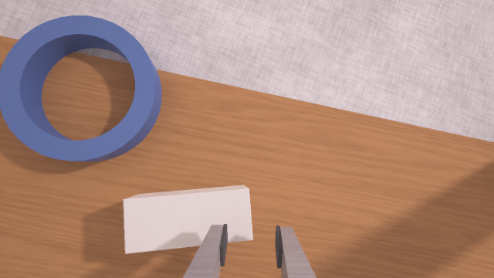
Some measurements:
Is the block seen at x=185, y=217 to your left, gripper-wise? Answer: Yes
How far do the arm's fingertips sit from the spot at x=333, y=255? No need to be exact. Answer: 98 mm
Operator question: is the roll of tape seen at x=35, y=68 to the gripper's left in this view? Answer: Yes
How distant is the spot at x=15, y=38 from the gripper fingertips? No need to be exact. Answer: 232 mm
